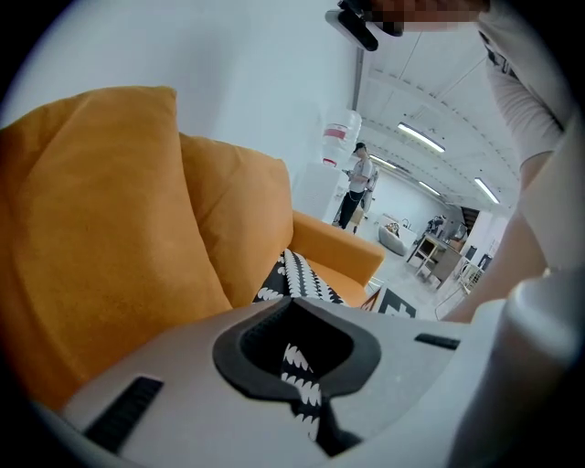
(1) What's the distance to the spot at pixel x=317, y=177 from the camera position? Round it. Don't use digits.
Solution: one hundred centimetres
(2) Which is closest to the camera between the spot at pixel x=339, y=288 and the spot at pixel x=407, y=207?
Solution: the spot at pixel x=339, y=288
(3) Check if the spot at pixel x=357, y=179 is closer to camera than the spot at pixel x=273, y=284. Yes or no?
Solution: no
(4) I'd like the distance from the camera to the spot at pixel x=313, y=239. Round it. Don't use digits.
Solution: sixty-five centimetres
(5) How far is the spot at pixel x=238, y=109 from where the picture was taken? Round it. Don't use digits.
Solution: thirty-four centimetres
